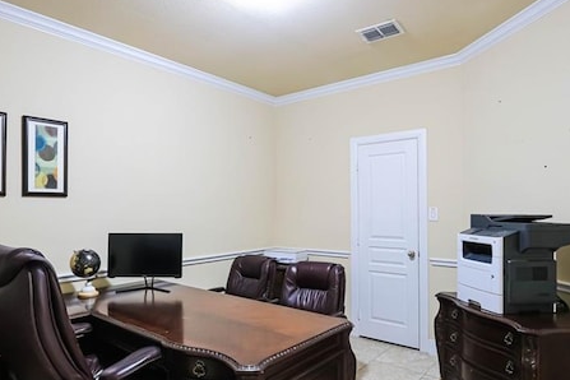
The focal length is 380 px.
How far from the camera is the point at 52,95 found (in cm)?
263

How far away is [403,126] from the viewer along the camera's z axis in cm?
382

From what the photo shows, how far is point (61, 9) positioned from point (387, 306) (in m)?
3.70

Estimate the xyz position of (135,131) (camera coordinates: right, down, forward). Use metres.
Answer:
(-1.27, -0.48, 3.15)

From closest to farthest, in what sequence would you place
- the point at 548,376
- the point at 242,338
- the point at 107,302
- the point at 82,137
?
the point at 242,338
the point at 548,376
the point at 107,302
the point at 82,137

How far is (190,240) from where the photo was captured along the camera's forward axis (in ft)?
11.7

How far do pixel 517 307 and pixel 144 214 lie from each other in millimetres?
2732

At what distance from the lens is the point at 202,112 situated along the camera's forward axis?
376cm

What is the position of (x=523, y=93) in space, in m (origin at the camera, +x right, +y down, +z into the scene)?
(1.67, -0.67, 2.88)

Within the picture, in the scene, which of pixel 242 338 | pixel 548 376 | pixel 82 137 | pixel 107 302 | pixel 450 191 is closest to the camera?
pixel 242 338

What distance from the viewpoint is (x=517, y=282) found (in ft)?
7.27

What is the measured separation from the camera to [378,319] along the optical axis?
3899 millimetres

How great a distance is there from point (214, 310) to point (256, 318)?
0.31 m

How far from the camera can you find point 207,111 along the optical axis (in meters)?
3.82

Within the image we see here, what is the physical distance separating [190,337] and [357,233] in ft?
8.65

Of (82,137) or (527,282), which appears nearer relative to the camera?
(527,282)

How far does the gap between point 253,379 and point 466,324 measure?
1.61 m

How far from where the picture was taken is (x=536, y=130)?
109 inches

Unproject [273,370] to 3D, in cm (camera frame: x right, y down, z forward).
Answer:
(-5, 74, 152)

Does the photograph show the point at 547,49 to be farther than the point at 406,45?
No

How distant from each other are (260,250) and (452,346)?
2.29 metres

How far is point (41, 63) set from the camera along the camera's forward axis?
258 centimetres

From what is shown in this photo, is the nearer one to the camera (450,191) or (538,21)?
(538,21)
